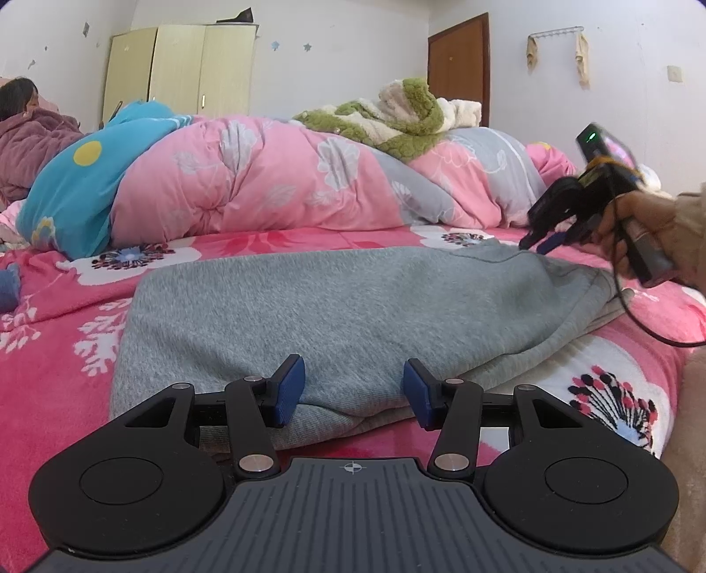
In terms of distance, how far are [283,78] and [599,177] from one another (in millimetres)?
2659

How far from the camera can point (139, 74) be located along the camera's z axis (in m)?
1.46

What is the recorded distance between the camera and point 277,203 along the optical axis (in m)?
0.54

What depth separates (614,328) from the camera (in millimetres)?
252

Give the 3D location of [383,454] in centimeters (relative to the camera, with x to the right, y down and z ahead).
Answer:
(1.3, 7.5, 13.7)

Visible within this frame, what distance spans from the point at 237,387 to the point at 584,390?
0.21 metres

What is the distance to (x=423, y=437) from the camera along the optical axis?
149 mm

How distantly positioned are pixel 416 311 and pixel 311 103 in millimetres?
2673

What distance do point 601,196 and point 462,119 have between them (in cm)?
58.6

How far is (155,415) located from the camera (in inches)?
2.99

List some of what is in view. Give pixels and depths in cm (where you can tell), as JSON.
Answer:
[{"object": "rolled pink quilt", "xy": [265, 185], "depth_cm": 51.9}, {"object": "grey garment", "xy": [353, 309], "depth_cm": 23.4}, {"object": "pink floral blanket", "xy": [58, 326]}]

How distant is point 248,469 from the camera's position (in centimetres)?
5.8

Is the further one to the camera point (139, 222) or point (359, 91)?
point (359, 91)

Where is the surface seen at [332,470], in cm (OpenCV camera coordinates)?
(-0.4, 3.7, 6.1)

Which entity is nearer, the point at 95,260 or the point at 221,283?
the point at 221,283

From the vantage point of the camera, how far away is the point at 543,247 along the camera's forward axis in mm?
361

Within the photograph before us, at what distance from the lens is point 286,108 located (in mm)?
2321

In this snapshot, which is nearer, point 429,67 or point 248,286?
point 248,286
